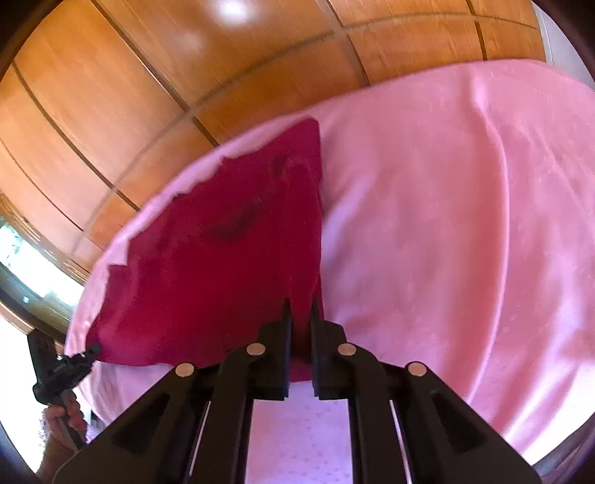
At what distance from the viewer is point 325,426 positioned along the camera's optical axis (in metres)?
0.119

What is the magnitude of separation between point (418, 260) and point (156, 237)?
37.5cm

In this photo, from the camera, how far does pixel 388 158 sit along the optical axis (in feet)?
0.692

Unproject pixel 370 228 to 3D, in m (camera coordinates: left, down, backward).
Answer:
(-0.058, -0.018, -0.176)

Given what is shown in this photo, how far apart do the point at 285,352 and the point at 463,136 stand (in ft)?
0.864

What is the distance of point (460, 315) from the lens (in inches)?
4.36

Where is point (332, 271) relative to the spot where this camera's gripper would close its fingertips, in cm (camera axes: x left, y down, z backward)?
(-2.5, -2.2, -4.3)

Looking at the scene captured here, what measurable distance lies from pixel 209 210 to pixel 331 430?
28.5cm

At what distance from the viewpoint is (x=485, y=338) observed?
0.310ft

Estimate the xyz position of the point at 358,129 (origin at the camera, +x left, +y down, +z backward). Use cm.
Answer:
(-7.9, -16.0, -26.5)

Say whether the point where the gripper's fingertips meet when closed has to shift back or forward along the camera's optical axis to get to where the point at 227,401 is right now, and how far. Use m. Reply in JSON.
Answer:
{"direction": "back", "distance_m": 0.075}

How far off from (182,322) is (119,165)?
0.641m

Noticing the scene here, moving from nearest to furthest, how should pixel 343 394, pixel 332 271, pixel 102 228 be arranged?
pixel 343 394 < pixel 332 271 < pixel 102 228

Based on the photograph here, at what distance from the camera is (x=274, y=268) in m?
0.181

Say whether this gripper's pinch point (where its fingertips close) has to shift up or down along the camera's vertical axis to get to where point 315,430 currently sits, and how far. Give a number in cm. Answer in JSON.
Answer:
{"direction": "down", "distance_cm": 8.3}

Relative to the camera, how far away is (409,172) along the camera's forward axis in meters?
0.188

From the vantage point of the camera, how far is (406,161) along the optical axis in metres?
0.198

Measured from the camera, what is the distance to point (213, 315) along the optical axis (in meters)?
0.185

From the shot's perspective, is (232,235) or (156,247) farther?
(156,247)

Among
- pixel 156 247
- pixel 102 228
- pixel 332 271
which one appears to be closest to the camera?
pixel 332 271

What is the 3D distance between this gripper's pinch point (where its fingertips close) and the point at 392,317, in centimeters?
5.9

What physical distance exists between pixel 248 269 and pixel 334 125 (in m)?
0.245

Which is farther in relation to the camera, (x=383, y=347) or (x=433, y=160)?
(x=433, y=160)

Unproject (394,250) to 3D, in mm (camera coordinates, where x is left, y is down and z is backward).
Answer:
(-70, -1, -156)

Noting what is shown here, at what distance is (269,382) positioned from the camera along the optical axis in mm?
68

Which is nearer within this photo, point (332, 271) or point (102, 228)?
point (332, 271)

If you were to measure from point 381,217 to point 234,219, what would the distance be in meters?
0.156
